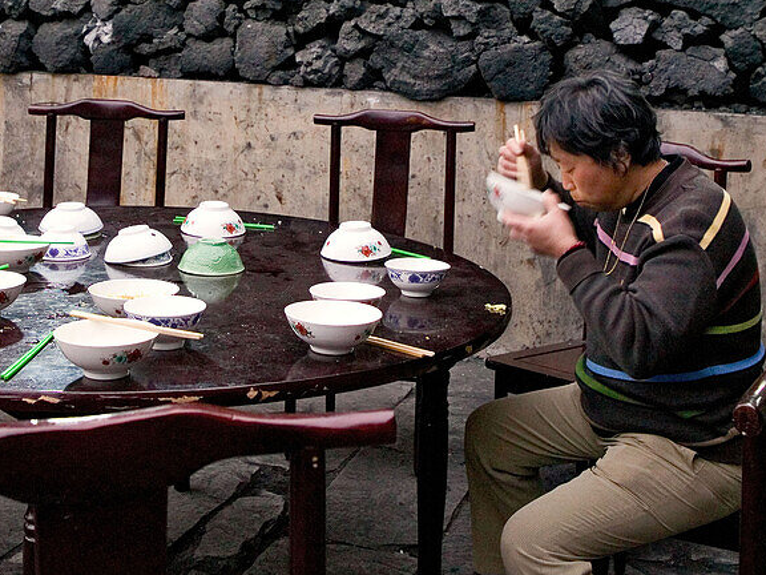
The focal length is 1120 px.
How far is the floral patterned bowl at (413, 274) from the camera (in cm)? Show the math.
Edges: (385, 267), (449, 267)
True size ≈ 15.2 cm
Apparent size = 449 − 385 = 64 px
Depth = focal length × true size ÷ apparent size = 1120 × 15.2 ÷ 64 = 266.0 cm
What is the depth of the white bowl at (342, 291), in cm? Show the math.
Edges: (309, 289), (385, 294)
True size ≈ 17.5 cm
Apparent size = √((385 − 309)² + (294 − 289)²) = 76 px
Depth = focal length × true size ÷ apparent size = 1120 × 17.5 ÷ 76 = 257.9 cm
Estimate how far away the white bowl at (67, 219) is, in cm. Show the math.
Edges: (40, 221), (103, 226)
True size ≈ 17.4 cm
Apparent size = √((103 − 40)² + (226 − 221)²) = 63 px
Depth = focal length × true size ÷ apparent size = 1120 × 17.4 ÷ 63 = 309.3 cm
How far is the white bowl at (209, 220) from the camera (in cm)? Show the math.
Edges: (180, 226), (245, 226)
True size ≈ 17.4 cm
Apparent size = 245 − 180 = 65 px
Depth = focal length × true size ÷ apparent size = 1120 × 17.4 ÷ 65 = 299.8 cm
